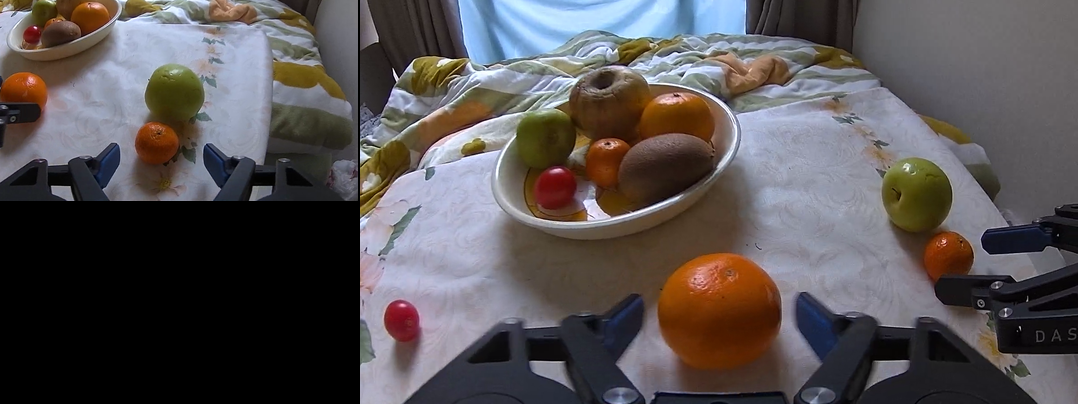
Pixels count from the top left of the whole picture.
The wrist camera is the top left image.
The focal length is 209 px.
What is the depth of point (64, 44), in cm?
23.5
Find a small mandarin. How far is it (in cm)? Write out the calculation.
Location: (157, 143)
Endpoints: (134, 143), (179, 143)
Size in pixels = 179 - 134 = 45 px
True size ≈ 3.6 cm
Depth = focal length * true size / size in pixels = 209 * 3.6 / 45 = 16.7 cm
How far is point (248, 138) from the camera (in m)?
0.18
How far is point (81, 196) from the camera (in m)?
0.06
